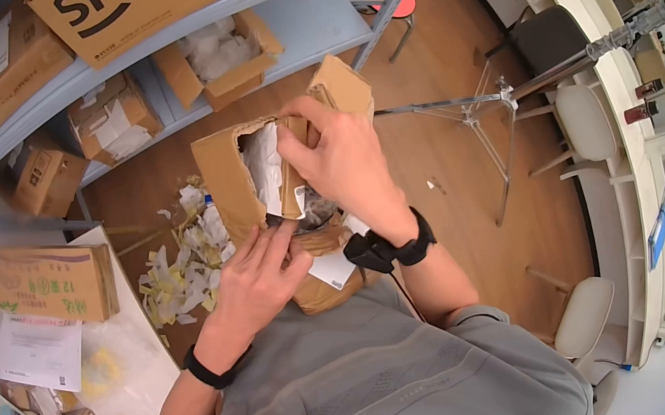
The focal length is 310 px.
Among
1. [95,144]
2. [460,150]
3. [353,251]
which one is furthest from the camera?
[460,150]

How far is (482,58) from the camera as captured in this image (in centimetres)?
169.7

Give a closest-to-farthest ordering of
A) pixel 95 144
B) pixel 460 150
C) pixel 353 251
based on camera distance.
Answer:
1. pixel 353 251
2. pixel 95 144
3. pixel 460 150

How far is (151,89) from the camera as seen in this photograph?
2.508ft

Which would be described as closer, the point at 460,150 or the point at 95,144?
the point at 95,144

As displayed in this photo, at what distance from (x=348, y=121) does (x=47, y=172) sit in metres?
0.79

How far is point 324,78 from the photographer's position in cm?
38.3

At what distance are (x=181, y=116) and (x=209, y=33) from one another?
0.828 ft

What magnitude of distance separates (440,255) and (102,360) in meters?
0.85

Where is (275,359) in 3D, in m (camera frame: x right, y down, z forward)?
(-0.064, 0.191, 0.351)

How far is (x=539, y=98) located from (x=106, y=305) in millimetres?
2322

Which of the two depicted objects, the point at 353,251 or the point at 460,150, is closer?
the point at 353,251

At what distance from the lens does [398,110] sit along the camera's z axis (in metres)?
1.64

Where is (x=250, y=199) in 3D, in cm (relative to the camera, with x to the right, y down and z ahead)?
(-9.7, -0.9, 36.0)

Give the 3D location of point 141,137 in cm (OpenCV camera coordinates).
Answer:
(-50.6, -17.8, 70.8)

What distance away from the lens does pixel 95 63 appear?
0.34 metres

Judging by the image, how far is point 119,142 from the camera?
63.9 cm

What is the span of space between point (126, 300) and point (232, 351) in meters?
0.56

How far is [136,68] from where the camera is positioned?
74.3cm

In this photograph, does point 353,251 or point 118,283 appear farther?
point 118,283

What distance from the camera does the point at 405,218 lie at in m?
0.31

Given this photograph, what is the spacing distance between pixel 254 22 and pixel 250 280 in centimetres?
65.1

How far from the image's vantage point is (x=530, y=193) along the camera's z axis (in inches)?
68.73
